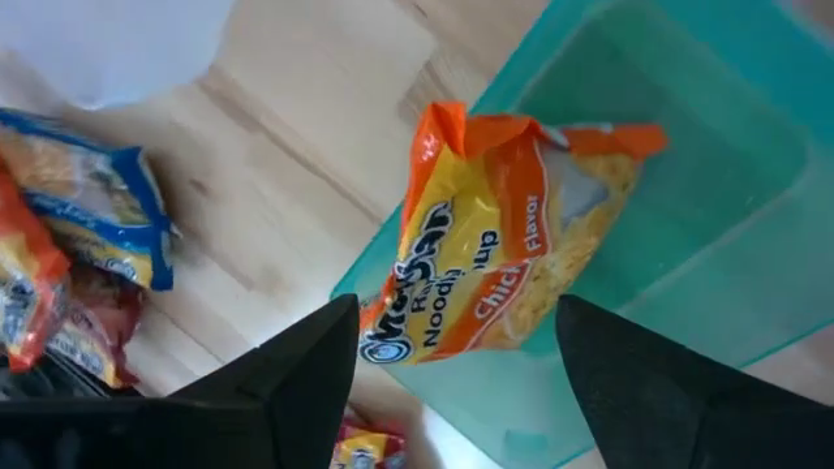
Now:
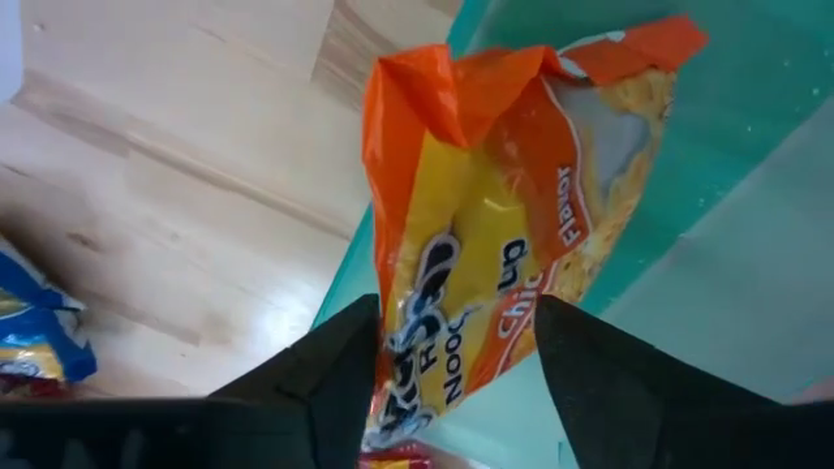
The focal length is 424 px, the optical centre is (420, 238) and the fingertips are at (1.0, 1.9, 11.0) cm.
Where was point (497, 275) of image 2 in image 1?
[474, 251]
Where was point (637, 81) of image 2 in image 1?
[607, 158]
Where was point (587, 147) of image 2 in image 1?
[554, 189]
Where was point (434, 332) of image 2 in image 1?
[427, 280]
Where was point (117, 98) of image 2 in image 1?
[263, 93]
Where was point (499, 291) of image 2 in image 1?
[474, 264]
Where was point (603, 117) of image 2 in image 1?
[572, 174]
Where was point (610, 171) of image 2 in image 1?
[571, 211]
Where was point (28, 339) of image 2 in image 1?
[138, 247]
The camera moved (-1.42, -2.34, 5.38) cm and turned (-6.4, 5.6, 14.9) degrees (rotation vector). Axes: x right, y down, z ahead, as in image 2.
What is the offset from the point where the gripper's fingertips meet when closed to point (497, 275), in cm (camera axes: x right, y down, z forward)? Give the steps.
Same point in image 1: (474, 251)
Lens distortion: small
With the camera's turn undone = (474, 251) rotated by (6.4, -5.6, -14.9) degrees = (428, 195)
Parallax in y = 195 - 275 = -80 px
Pixels from centre = 195 - 238 = -43 px
Depth = (focal length × move down - pixels from centre × move ahead) / parallax = (424 × (-2.34) - (-43) × 5.38) / (-80) = (-992.16 - (-231.34)) / (-80) = -760.82 / (-80) = 9.5 cm
Right of the camera = (x - centre x) × depth / focal length = (497 - 420) × 9.5 / 424 = 1.7 cm
Down from the camera = (y - centre y) × depth / focal length = (275 - 238) × 9.5 / 424 = 0.8 cm
Offset = (right, down, depth) - fingertips = (1.7, 0.8, 9.5) - (1.0, 1.9, 11.0) = (0.7, -1.1, -1.5) cm
Would closing now pinch that exact spot? maybe
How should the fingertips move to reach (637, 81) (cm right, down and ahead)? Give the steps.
Same point in image 1: (607, 158)
Lens distortion: small
With the camera's turn undone = (607, 158) rotated by (6.4, -5.6, -14.9) degrees = (533, 71)
Parallax in x = 533 - 637 = -104 px
Pixels from centre = 533 - 420 = 113 px
Depth = (focal length × move right - pixels from centre × move ahead) / parallax = (424 × (-1.42) - 113 × 5.38) / (-104) = (-602.08 - 607.94) / (-104) = -1210.02 / (-104) = 11.6 cm
Right of the camera = (x - centre x) × depth / focal length = (637 - 420) × 11.6 / 424 = 5.9 cm
Down from the camera = (y - centre y) × depth / focal length = (81 - 238) × 11.6 / 424 = -4.3 cm
Offset = (right, down, depth) - fingertips = (5.9, -4.3, 11.6) - (1.0, 1.9, 11.0) = (4.9, -6.2, 0.6) cm
Would closing now pinch that exact spot? no
